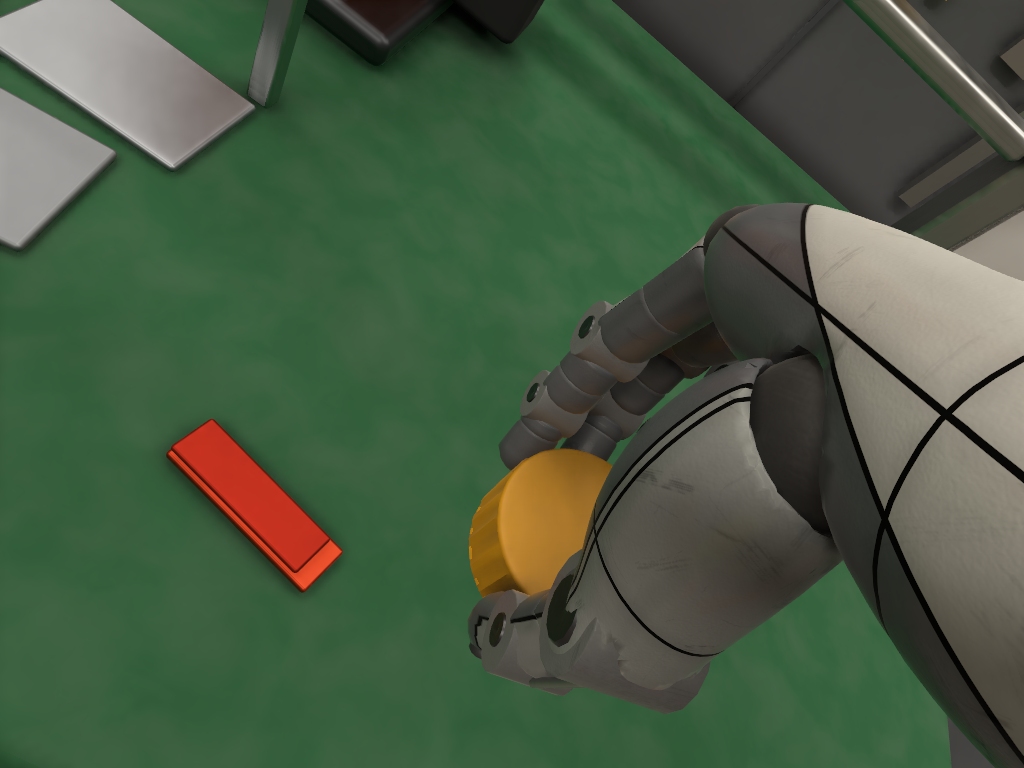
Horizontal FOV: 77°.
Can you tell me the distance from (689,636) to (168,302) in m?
0.359

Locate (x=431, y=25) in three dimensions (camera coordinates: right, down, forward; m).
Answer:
(-0.076, -0.341, 0.610)

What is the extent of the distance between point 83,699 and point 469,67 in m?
0.570

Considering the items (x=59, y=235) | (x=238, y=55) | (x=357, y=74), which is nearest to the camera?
(x=59, y=235)

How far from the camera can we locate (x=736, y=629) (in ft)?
0.303

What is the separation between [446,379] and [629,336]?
0.288 metres

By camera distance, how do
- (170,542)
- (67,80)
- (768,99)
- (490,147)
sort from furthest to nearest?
(768,99)
(490,147)
(67,80)
(170,542)

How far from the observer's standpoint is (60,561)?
28.8cm

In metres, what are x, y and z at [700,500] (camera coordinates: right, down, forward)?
(0.025, 0.015, 0.085)

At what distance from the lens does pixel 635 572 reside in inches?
3.67

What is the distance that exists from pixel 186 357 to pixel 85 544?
0.108 m

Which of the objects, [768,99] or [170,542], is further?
[768,99]

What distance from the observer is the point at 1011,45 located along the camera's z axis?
0.887 m

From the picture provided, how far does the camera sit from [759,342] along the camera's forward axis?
0.319 ft

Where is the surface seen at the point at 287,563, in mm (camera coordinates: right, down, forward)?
(-114, 91, 325)

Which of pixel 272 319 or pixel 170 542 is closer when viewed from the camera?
pixel 170 542

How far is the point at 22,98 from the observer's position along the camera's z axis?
0.374m

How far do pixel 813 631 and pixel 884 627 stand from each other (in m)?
0.517

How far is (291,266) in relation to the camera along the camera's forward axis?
0.415 metres

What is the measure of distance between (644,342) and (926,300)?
0.087 m

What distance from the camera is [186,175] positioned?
1.332 feet

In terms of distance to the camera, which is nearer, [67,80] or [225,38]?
[67,80]

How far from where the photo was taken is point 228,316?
1.242 ft
